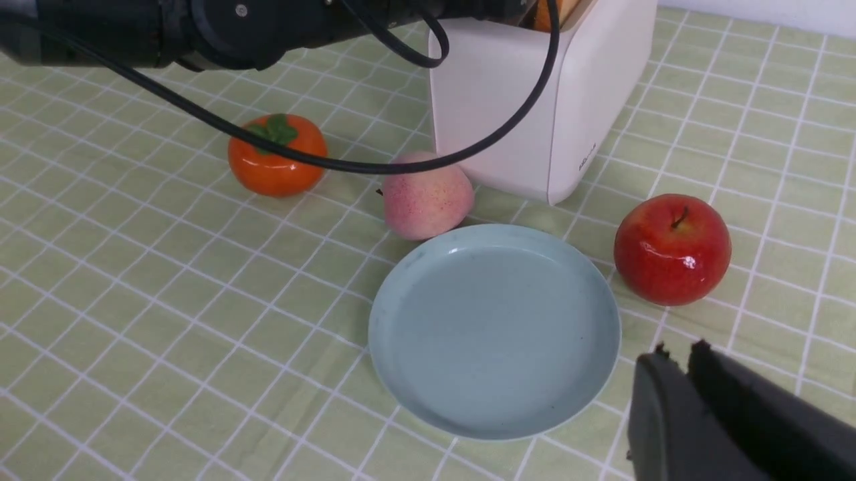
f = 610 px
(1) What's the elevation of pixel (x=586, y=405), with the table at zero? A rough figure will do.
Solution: Its height is 0.02 meters.
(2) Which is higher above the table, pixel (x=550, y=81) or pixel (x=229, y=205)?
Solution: Pixel (x=550, y=81) is higher.
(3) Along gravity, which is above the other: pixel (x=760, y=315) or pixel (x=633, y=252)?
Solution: Pixel (x=633, y=252) is higher.
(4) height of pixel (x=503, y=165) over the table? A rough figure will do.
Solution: It's 0.06 meters up.
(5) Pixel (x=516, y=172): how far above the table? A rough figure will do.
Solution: Its height is 0.06 meters.
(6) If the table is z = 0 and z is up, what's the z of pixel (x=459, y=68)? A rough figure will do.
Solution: Its height is 0.14 meters.
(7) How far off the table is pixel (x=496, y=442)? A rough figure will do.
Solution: Its height is 0.02 meters.
